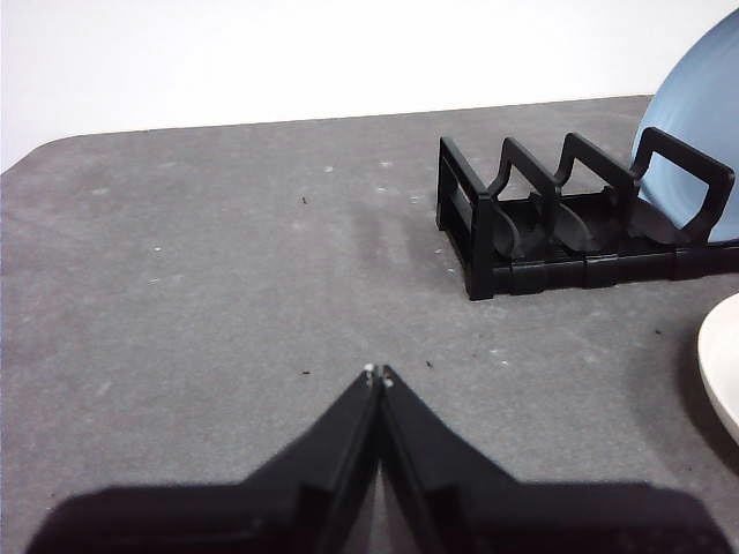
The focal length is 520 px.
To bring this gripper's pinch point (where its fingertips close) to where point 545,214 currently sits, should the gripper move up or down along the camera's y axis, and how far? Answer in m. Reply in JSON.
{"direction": "up", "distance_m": 0.073}

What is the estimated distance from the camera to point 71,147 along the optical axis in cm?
66.2

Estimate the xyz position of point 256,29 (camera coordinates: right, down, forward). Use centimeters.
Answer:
(-15.6, -32.0, 67.7)

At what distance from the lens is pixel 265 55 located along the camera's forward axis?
2.280 ft

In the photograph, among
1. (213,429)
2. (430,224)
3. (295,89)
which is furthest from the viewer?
(295,89)

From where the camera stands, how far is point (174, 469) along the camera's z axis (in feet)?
0.825

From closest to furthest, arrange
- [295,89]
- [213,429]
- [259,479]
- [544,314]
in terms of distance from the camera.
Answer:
[259,479]
[213,429]
[544,314]
[295,89]

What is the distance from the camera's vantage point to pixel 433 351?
1.042ft

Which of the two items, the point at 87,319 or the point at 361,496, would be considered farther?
the point at 87,319

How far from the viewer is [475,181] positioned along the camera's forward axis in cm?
33.5

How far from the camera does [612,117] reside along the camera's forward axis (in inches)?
27.50

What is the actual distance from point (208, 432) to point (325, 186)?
31.9 cm

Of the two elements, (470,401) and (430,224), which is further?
(430,224)

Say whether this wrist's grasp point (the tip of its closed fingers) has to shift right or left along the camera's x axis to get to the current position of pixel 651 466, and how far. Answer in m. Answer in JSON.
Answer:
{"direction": "right", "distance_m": 0.126}

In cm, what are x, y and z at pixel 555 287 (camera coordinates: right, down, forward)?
(12.4, 0.7, 36.8)

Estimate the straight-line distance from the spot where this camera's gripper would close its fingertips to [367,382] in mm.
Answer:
10

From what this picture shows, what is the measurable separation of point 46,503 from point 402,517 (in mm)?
221

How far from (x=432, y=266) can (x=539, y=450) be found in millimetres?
176

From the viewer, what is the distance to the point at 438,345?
322 mm

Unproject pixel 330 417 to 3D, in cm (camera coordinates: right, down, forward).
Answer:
(-0.9, 2.7, 10.0)

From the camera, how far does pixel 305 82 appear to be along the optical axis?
719 millimetres

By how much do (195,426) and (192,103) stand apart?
563 millimetres

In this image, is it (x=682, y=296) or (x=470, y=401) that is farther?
(x=682, y=296)

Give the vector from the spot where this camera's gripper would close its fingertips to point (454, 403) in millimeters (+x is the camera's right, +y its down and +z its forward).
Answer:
(40, 38, 158)

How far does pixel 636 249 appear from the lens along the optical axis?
1.225ft

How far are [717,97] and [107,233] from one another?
523 mm

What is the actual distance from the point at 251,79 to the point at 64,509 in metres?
0.728
